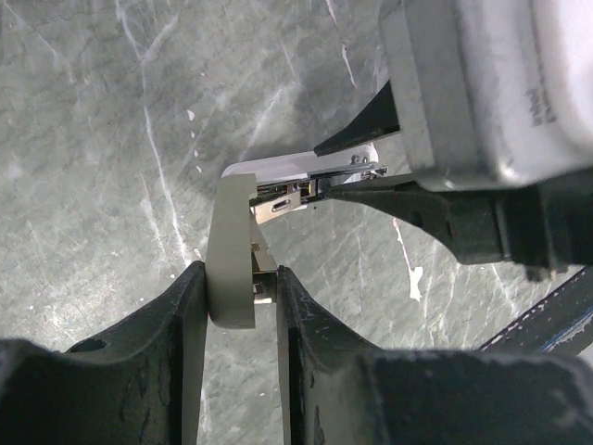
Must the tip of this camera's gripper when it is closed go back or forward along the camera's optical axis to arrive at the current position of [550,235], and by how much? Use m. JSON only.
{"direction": "back", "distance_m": 0.077}

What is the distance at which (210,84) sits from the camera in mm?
214

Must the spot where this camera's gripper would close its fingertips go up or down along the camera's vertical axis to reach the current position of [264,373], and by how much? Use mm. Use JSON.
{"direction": "down", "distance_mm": 94}

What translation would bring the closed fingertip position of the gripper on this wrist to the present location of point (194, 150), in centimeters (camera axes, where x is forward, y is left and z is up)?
(7.3, 3.8, 5.9)

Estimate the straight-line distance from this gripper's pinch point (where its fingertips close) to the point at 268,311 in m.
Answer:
0.14

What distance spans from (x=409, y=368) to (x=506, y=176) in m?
0.04

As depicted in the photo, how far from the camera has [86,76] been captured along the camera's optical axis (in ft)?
0.61

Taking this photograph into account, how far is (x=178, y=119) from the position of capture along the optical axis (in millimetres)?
212

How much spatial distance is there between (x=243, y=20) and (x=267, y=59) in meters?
0.02

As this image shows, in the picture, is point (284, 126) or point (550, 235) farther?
point (284, 126)

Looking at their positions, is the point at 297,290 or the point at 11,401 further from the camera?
the point at 297,290

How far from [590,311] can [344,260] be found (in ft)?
1.15

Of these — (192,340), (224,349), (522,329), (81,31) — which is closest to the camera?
(192,340)

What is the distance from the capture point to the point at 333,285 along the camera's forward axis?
11.74 inches

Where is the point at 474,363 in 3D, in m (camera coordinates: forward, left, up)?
(0.035, -0.015, -0.012)

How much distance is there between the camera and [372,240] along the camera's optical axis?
30.1 cm

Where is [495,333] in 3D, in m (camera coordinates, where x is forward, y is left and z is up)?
(0.413, -0.196, -0.110)

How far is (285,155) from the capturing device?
0.798ft

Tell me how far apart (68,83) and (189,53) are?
6.2 cm

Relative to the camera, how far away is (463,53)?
6.4 centimetres

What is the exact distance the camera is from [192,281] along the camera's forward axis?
118 mm

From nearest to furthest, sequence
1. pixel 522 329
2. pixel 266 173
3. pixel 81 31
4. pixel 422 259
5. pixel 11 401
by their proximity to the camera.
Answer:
pixel 11 401 → pixel 81 31 → pixel 266 173 → pixel 422 259 → pixel 522 329

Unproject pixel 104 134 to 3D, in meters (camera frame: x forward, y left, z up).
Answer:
(0.198, 0.099, 0.045)

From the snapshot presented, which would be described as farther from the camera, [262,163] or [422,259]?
[422,259]

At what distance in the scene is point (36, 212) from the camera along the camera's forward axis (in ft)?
0.64

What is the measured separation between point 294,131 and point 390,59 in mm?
168

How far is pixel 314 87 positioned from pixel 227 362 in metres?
0.19
